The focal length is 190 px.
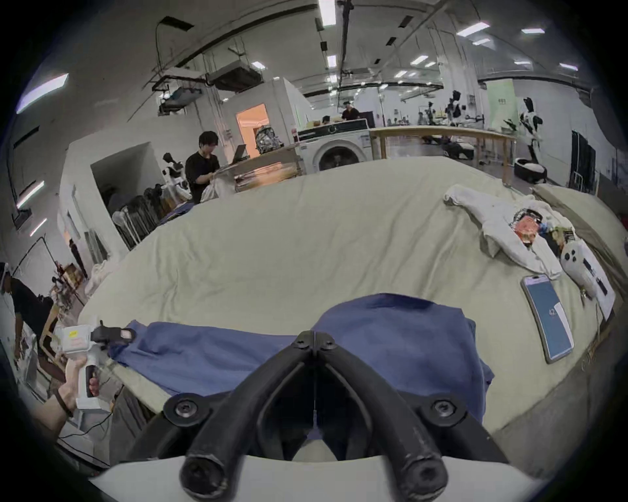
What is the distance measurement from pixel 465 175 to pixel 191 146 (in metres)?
6.729

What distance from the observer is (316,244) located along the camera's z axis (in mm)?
402

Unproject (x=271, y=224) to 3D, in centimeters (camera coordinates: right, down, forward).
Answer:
(-12.5, -7.9, 54.3)

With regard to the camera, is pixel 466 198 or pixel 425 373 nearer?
pixel 425 373

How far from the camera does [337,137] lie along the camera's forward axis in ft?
4.332

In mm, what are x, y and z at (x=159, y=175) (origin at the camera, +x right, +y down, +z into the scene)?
(-4204, -2061, 3614)

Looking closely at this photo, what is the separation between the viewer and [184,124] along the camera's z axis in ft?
13.433

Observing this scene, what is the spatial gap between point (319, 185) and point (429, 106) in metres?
6.643

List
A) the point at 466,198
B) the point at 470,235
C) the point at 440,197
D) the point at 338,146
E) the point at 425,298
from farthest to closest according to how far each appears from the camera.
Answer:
the point at 338,146, the point at 440,197, the point at 466,198, the point at 470,235, the point at 425,298

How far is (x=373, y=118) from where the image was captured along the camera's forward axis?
6.079 metres

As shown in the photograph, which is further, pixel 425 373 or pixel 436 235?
pixel 436 235

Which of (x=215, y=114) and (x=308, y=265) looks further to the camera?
(x=215, y=114)

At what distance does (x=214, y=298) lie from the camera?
0.340 metres

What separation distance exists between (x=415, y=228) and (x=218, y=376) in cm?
42.5

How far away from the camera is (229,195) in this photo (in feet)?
3.593

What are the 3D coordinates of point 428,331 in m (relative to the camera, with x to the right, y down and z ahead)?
(0.123, 0.086, 0.162)

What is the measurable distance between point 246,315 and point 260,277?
91 millimetres

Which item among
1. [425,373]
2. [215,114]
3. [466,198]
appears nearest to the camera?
[425,373]

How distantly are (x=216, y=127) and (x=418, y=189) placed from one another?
6.679 m

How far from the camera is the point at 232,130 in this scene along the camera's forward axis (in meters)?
5.319

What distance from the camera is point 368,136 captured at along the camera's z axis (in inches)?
50.85

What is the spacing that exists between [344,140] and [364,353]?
1.554 meters

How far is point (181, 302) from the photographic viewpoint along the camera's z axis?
347 mm
